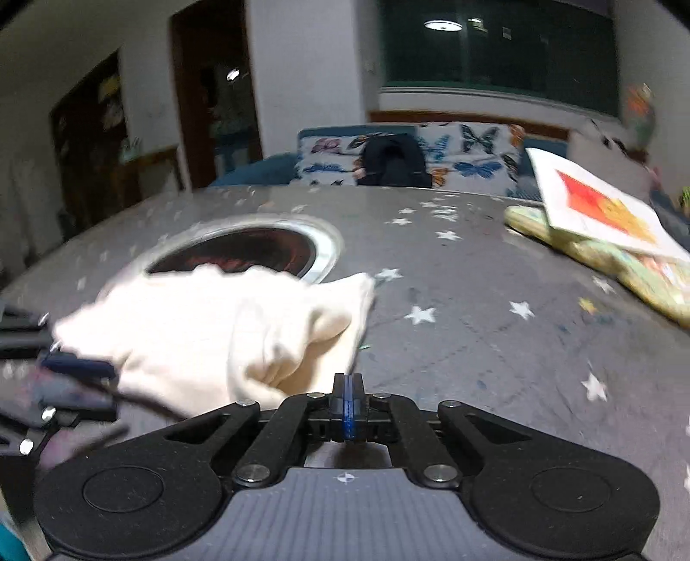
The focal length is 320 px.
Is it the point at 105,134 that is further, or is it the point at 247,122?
the point at 247,122

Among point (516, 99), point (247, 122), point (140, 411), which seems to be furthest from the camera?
point (247, 122)

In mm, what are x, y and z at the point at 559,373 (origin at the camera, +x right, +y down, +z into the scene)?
(143, 47, 178)

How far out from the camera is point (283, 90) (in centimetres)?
183.7

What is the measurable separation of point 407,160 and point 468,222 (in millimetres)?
1128

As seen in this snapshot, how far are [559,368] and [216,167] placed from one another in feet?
10.682

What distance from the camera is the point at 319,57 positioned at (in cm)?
163.8

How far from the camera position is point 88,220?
7.375ft

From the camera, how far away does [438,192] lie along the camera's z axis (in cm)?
53.2

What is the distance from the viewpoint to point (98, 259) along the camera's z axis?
0.438 meters

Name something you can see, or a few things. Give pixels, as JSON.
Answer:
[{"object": "butterfly-patterned sofa", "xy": [431, 159]}]

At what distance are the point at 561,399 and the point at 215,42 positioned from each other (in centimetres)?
368.1

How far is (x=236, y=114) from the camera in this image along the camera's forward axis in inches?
134.60

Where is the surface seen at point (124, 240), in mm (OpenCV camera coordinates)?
(-433, -123, 503)

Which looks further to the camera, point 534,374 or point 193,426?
point 534,374

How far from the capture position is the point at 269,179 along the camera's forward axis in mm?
1625

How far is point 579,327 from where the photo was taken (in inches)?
8.38

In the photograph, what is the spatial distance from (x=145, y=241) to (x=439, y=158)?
154.0 centimetres
